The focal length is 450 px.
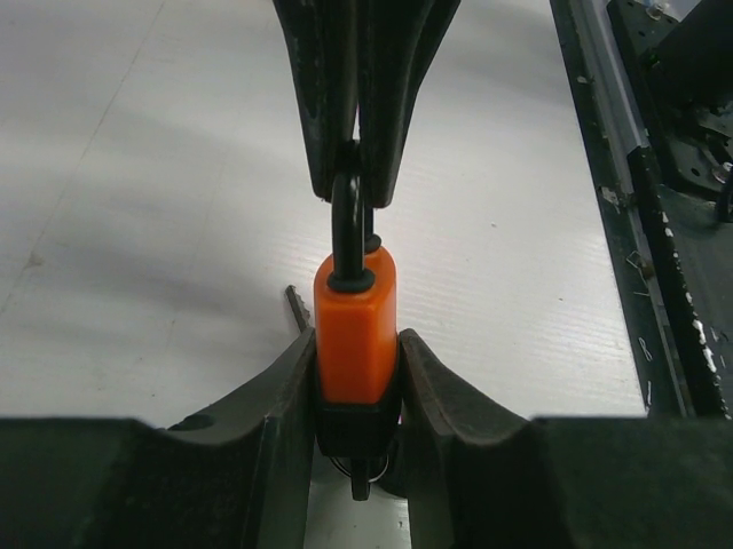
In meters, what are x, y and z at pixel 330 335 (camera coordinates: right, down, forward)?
(-0.009, 0.012, 0.098)

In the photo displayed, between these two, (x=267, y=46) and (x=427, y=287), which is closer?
(x=427, y=287)

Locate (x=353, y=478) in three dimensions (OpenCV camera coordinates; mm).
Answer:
(-4, 55, 124)

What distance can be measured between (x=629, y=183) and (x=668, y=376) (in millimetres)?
127

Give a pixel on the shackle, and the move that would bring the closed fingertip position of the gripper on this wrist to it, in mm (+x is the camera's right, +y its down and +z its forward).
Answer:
(347,229), offset (-1, -30, -54)

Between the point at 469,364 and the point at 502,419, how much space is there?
0.320 feet

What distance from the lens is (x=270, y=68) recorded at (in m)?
0.213

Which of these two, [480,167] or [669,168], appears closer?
[480,167]

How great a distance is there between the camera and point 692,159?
0.897 ft

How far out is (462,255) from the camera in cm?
19.5

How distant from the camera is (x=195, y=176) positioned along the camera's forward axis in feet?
0.566

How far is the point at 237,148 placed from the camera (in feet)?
0.607

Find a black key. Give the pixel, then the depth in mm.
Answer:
(362,480), 124 mm

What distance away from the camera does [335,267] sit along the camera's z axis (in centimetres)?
10.0

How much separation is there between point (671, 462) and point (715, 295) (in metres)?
0.258

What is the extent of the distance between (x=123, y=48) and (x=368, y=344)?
0.598ft

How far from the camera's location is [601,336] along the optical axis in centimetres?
19.9

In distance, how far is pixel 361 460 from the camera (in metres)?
0.118
